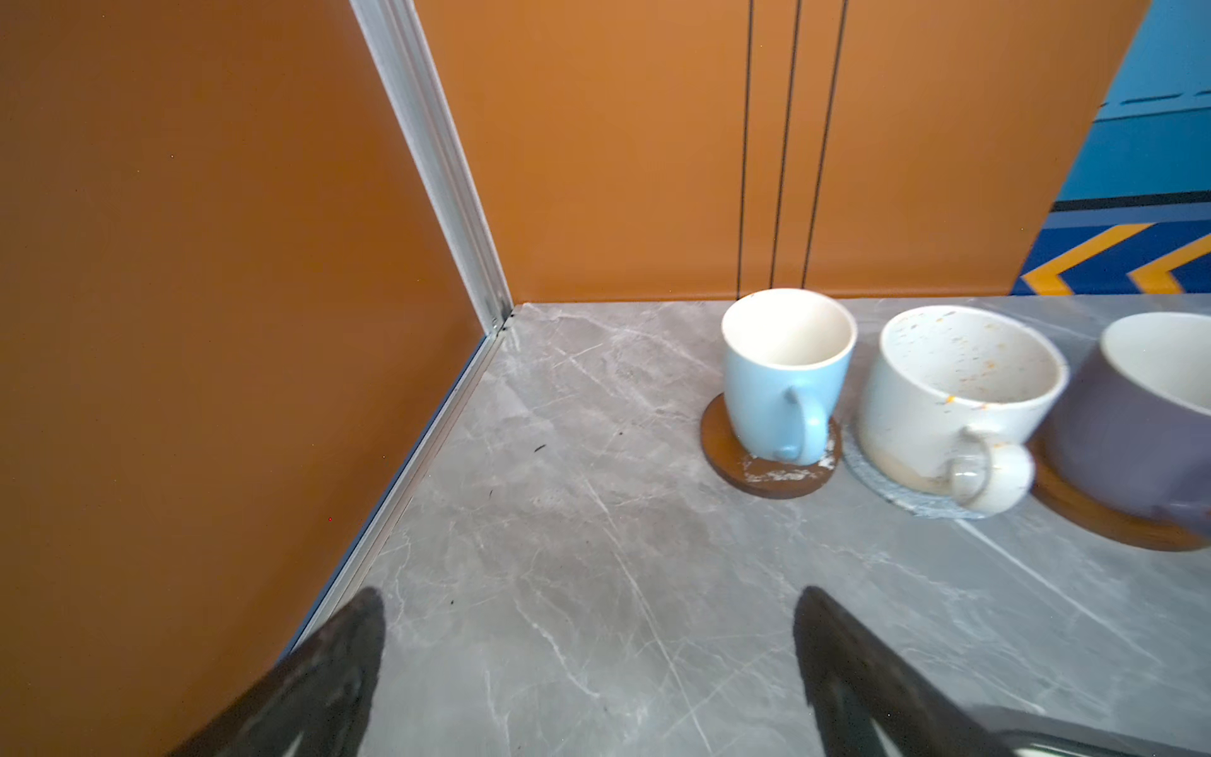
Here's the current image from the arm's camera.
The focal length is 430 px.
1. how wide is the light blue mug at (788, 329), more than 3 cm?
yes
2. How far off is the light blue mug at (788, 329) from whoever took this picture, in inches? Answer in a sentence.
The estimated depth of the light blue mug at (788, 329) from the camera is 12.5 in.
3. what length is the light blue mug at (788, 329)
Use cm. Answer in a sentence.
Taking its longest dimension, the light blue mug at (788, 329) measures about 12.0 cm.
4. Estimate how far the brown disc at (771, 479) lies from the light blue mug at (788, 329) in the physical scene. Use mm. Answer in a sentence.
A straight line from the light blue mug at (788, 329) to the brown disc at (771, 479) would be 107 mm long.
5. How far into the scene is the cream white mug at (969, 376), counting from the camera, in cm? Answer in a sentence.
Seen from the camera, the cream white mug at (969, 376) lies at a depth of 30.1 cm.
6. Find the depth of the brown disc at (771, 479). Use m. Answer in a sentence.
Along the camera's viewing axis, the brown disc at (771, 479) is 0.324 m out.
